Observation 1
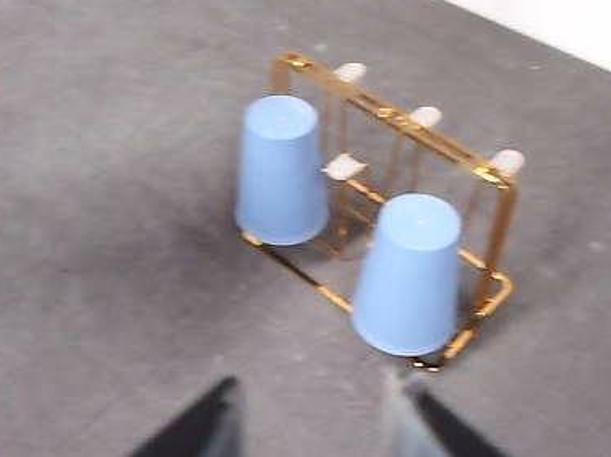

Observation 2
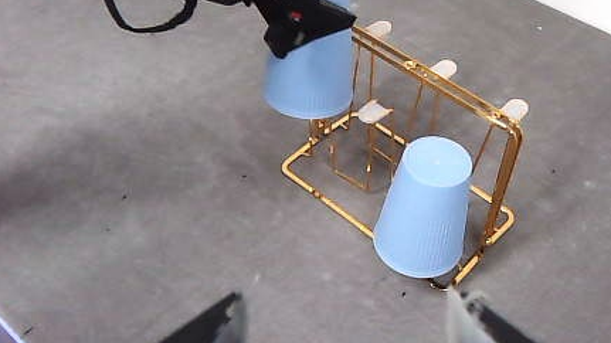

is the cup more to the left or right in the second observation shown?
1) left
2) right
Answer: 2
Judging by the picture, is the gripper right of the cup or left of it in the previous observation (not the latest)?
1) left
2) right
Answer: 1
